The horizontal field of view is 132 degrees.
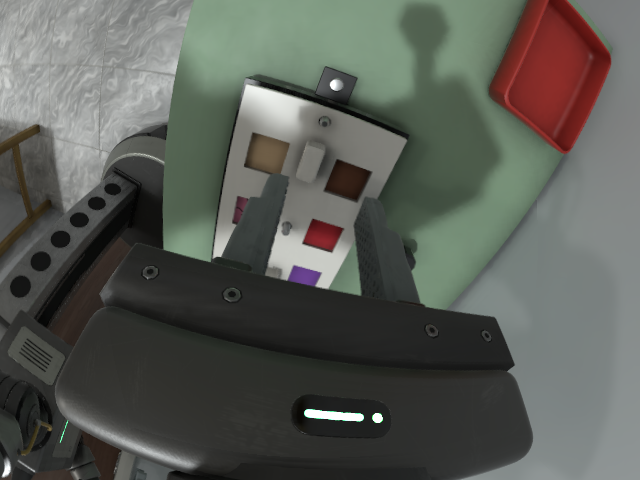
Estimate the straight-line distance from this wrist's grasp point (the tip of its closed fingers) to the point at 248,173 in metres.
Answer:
0.066

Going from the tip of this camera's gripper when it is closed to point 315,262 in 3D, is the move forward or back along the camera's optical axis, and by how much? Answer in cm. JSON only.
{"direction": "forward", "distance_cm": 8.1}

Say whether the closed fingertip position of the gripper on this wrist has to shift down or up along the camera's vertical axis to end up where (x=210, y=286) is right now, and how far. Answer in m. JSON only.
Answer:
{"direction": "down", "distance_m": 0.032}

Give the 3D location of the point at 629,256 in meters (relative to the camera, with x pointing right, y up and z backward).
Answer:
(0.226, -0.012, -0.110)

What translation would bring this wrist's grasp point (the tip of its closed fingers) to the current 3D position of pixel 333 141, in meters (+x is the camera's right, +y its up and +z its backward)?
(0.007, 0.042, -0.018)

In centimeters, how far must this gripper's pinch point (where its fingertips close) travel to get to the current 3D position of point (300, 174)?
3.0

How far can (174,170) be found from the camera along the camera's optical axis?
0.697ft

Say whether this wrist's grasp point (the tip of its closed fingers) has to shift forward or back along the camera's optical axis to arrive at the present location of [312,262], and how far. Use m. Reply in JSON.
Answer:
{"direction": "forward", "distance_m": 0.081}

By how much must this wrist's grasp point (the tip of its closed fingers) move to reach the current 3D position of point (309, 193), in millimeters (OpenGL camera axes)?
(-9, 11, -42)

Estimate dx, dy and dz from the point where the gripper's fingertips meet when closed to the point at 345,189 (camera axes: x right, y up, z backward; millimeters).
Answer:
(16, 15, -43)

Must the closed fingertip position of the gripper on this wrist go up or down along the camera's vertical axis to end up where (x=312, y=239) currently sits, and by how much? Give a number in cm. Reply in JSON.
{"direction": "down", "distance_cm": 2.1}

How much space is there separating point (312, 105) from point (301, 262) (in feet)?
0.418

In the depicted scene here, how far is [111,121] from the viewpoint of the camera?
896 millimetres

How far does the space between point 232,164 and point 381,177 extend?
103mm

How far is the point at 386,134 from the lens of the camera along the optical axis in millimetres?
165

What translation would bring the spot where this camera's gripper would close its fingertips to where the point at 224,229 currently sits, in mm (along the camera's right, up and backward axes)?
(-78, -13, -62)

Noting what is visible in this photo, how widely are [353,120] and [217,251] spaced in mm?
153

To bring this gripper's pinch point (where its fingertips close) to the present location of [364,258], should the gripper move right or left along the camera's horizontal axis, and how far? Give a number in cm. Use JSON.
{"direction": "right", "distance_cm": 1.8}

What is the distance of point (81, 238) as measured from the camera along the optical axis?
1.826 feet

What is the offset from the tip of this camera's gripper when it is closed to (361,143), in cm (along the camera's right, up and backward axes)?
(2.5, 4.1, -1.8)
